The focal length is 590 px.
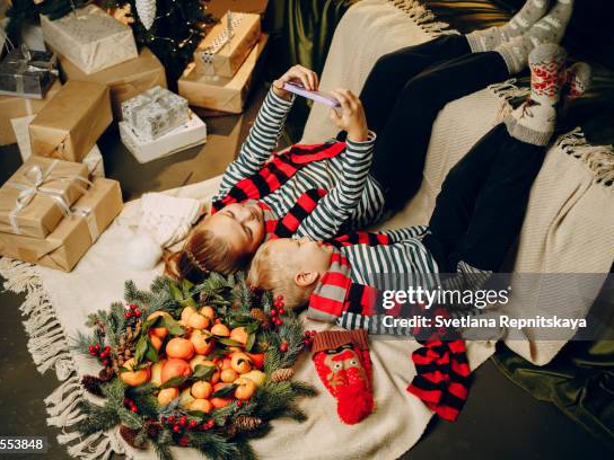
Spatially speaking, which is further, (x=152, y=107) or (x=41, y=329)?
(x=152, y=107)

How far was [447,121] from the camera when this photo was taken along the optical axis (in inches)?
63.1

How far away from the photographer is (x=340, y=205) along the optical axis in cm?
151

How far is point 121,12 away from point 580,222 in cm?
200

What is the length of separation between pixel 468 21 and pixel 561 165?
724 millimetres

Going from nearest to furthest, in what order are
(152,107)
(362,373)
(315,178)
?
(362,373) < (315,178) < (152,107)

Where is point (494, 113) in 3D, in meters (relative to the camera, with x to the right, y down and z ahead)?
(0.48, -0.30, 1.51)

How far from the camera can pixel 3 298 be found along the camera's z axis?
1600mm

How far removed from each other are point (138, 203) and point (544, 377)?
1265 mm

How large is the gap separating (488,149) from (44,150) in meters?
1.31

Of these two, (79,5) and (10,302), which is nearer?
(10,302)

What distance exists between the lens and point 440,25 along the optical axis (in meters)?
1.85

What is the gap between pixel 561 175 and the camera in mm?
1357

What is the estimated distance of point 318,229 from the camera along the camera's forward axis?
157 centimetres

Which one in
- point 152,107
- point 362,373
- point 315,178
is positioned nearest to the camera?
point 362,373

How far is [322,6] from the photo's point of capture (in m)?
2.13

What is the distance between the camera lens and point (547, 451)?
53.4 inches

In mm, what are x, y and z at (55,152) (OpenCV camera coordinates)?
(-774, -238, 1826)

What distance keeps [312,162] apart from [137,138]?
2.23ft

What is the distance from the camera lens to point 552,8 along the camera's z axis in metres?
1.65

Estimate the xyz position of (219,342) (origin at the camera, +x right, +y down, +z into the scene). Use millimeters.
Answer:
(-205, 264, 1392)

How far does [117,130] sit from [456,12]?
1.26m

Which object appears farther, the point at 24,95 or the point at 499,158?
the point at 24,95
